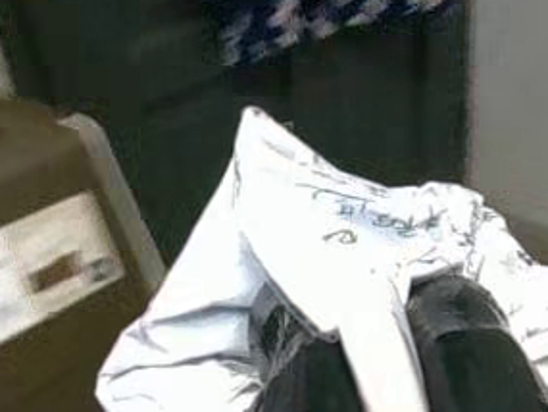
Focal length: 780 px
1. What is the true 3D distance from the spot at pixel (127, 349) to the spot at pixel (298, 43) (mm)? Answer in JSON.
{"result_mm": 947}
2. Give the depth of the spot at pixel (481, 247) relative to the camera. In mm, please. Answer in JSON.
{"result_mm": 111}
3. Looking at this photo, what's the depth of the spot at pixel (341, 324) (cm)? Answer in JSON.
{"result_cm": 7.8}
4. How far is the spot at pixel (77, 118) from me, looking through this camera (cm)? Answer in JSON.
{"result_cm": 43.7}
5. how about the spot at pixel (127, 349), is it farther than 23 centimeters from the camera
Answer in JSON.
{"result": false}
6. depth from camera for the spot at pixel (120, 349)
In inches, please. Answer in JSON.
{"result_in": 4.3}
